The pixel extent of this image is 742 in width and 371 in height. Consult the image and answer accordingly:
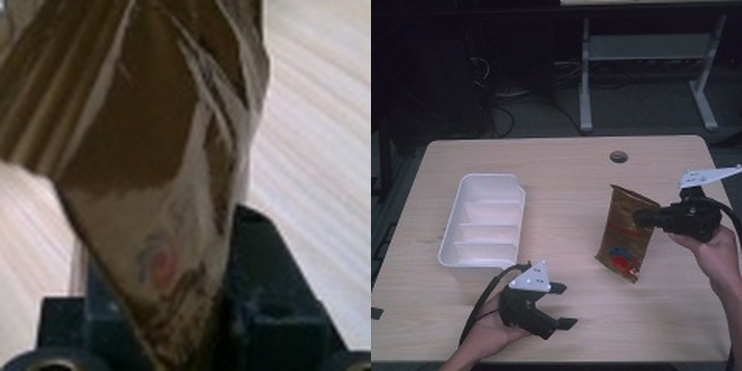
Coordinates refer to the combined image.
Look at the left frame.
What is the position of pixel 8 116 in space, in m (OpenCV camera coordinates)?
(-0.015, -0.006, 0.061)

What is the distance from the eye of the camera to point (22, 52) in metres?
0.061

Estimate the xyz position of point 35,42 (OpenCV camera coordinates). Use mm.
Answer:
(-13, -12, 62)

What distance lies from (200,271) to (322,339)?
14 millimetres

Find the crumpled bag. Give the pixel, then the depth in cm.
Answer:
(139, 116), 6.8 cm

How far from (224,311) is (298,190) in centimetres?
23.9

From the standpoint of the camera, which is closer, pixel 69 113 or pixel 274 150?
pixel 69 113

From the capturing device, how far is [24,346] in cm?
29.2

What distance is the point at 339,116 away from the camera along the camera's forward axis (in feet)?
1.129

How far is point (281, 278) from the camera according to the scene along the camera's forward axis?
8.7cm

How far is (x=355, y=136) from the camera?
1.094 ft

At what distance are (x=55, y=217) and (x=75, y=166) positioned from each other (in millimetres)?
279

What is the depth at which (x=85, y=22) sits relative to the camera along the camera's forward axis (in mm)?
64

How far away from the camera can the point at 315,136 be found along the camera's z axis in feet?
1.110

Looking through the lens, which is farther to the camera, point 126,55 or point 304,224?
point 304,224

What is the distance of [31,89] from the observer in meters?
0.061
